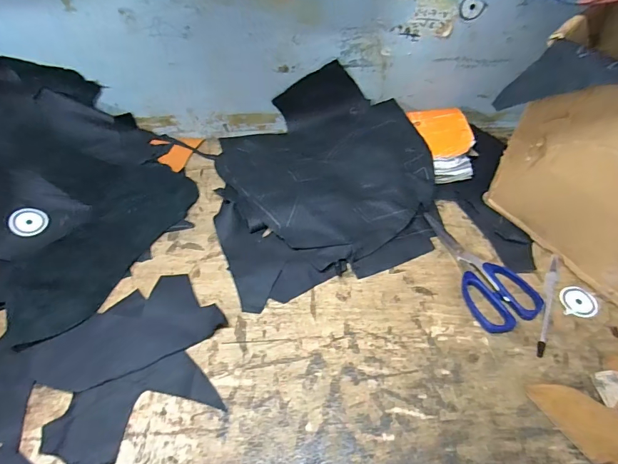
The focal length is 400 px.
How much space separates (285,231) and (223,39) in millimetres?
286

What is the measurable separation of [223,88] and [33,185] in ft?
0.979

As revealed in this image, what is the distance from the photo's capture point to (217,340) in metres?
0.435

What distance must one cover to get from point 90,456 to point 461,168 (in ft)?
1.828

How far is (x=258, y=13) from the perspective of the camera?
536 mm

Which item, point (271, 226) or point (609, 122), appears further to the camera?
point (271, 226)

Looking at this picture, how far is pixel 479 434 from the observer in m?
0.378

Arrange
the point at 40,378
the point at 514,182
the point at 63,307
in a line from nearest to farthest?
the point at 40,378 → the point at 63,307 → the point at 514,182

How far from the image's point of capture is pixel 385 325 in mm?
448

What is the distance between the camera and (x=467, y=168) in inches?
22.96

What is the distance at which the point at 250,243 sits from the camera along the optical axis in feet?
1.675

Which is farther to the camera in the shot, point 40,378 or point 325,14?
point 325,14

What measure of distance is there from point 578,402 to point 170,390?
405 millimetres

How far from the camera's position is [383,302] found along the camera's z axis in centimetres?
46.8

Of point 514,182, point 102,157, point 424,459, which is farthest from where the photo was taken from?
point 102,157

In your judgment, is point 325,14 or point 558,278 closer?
point 558,278

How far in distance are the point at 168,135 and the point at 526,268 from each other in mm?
573

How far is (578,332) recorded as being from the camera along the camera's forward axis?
1.454 ft

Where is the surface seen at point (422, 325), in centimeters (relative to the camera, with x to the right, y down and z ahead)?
(12.7, 10.4, 45.0)

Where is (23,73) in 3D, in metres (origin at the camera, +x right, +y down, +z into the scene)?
(-0.412, -0.228, 0.578)

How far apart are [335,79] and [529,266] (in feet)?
1.245

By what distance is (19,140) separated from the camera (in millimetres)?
544

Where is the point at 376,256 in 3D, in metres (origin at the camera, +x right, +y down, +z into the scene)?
(0.085, 0.031, 0.506)
